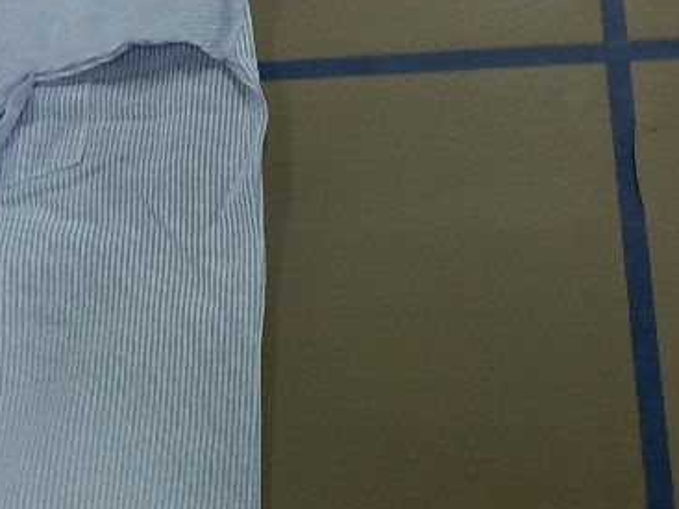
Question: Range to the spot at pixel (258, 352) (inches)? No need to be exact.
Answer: 14

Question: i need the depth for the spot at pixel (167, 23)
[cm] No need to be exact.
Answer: 39

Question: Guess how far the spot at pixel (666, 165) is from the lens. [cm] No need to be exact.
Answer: 36

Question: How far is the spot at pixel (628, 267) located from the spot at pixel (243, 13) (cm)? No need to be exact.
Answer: 20

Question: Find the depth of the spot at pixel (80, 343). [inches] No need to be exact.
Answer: 14

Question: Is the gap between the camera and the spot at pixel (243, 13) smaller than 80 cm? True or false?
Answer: True

